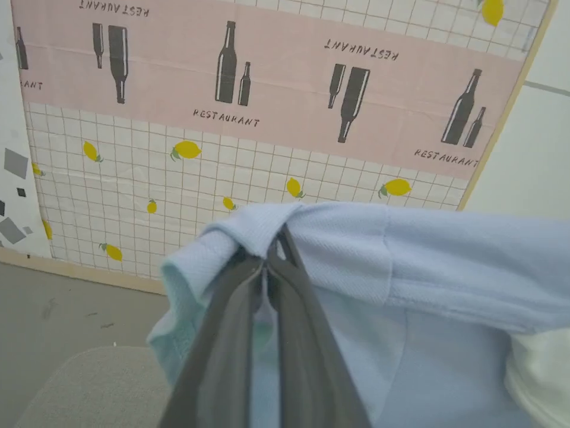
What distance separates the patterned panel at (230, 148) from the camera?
0.775 m.
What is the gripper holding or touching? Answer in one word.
Fabric
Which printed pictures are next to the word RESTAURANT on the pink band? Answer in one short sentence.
Dark bottles are printed next to the word RESTAURANT.
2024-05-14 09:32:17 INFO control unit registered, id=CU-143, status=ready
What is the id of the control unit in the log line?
CU-143
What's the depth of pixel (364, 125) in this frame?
0.764 m.
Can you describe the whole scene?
A gripper with two dark fingers is at a piece of light blue fabric in the foreground. Behind it is a sheet with a pink band of printed bottles and a white grid pattern with yellow lemons. A plain grey surface shows at the lower left.
